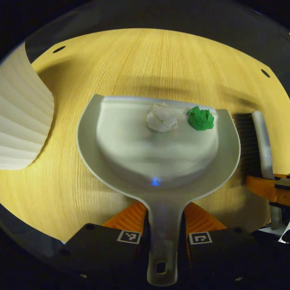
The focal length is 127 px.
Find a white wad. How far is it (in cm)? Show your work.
Location: (162, 117)
Edge pixels: (146, 123), (174, 112)
Apparent size = √((174 - 146)² + (123 - 112)²) = 30 px
Real size ≈ 4.0 cm
Distance from the camera = focal length × real size / apparent size = 127 × 4.0 / 30 = 16.9 cm
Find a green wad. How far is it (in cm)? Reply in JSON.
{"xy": [200, 118], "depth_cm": 17.3}
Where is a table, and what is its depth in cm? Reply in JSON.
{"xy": [74, 190], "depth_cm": 14.4}
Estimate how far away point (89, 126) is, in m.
0.14
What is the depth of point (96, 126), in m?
0.16
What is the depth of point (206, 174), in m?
0.16
